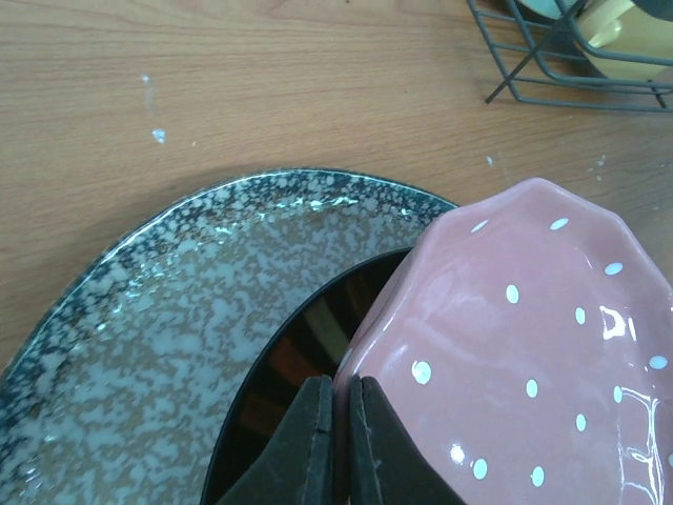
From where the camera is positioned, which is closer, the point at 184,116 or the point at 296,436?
the point at 296,436

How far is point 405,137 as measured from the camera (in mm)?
258

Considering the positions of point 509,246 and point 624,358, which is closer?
point 509,246

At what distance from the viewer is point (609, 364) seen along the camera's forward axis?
0.558 ft

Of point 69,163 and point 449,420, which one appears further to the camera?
point 69,163

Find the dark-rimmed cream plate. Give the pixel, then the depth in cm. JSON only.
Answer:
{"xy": [276, 384], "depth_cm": 14.6}

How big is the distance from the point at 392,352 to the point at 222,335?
0.262ft

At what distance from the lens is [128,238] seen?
15.6 centimetres

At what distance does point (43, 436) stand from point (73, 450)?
1.0 cm

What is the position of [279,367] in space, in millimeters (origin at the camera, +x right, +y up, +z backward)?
(-19, -41, -148)

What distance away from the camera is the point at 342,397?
0.088m

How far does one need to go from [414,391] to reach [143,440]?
9.8 centimetres

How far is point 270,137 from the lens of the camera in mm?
223

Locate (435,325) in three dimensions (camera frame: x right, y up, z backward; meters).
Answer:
(0.032, -0.023, -0.130)

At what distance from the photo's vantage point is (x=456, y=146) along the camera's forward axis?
27.2 cm

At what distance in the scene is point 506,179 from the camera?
278 mm

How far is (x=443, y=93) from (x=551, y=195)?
0.539 feet

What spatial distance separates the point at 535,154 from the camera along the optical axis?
299 mm
